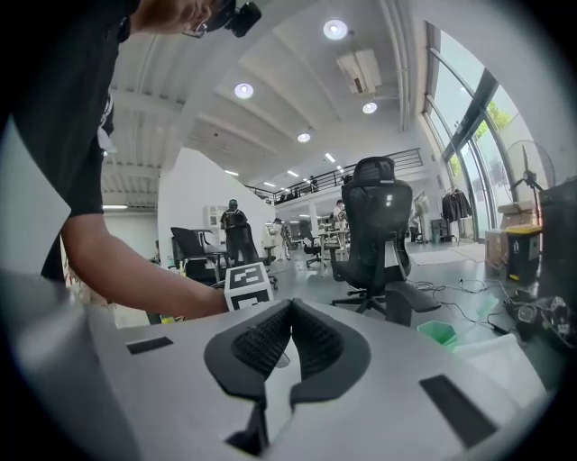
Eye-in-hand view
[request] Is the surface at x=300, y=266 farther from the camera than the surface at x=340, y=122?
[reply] No
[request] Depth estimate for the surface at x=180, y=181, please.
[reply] 9.3 feet
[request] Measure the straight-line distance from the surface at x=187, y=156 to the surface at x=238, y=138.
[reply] 12.3 feet
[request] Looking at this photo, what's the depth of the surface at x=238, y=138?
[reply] 18.8 feet
